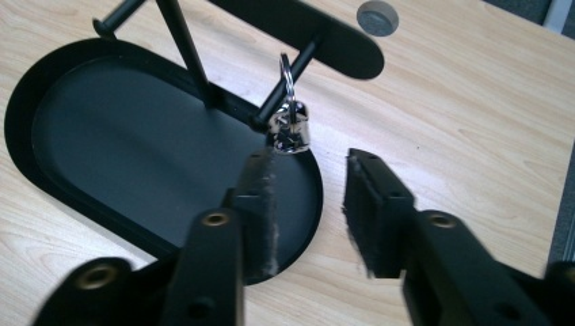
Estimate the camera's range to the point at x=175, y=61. That's 31.0 cm.
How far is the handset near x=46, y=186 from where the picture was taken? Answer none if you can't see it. none
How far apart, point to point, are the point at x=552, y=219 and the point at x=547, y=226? They're about 1.0 cm apart.
